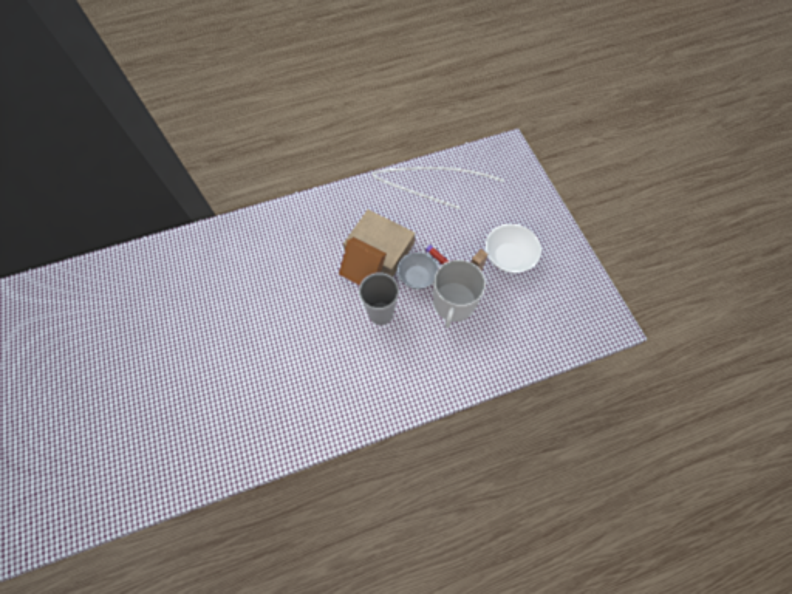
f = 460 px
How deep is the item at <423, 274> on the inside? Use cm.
2.9
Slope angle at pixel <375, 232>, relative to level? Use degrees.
0
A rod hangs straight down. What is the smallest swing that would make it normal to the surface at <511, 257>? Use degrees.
1
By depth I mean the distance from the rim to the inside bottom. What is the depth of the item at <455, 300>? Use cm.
9.4
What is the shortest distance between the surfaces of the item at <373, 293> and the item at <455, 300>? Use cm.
7.1
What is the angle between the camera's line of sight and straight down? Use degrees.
24
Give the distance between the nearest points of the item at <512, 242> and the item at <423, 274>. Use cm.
10.8
